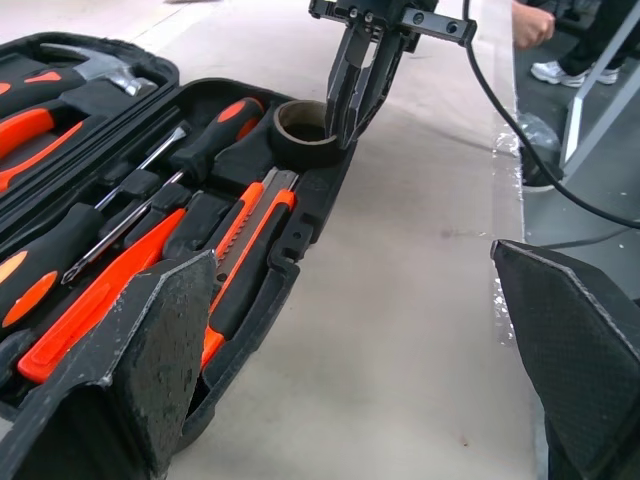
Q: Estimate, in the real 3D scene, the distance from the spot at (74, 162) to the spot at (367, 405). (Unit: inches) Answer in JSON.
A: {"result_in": 8.1}
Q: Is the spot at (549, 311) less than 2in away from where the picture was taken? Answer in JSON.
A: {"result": false}
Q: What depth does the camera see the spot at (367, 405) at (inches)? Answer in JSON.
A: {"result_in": 7.1}
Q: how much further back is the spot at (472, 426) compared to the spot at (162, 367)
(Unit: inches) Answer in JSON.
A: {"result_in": 4.3}
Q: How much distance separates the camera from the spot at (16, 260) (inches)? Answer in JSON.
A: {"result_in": 7.0}
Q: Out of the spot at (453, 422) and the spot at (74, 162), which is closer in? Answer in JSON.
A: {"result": "spot at (453, 422)"}
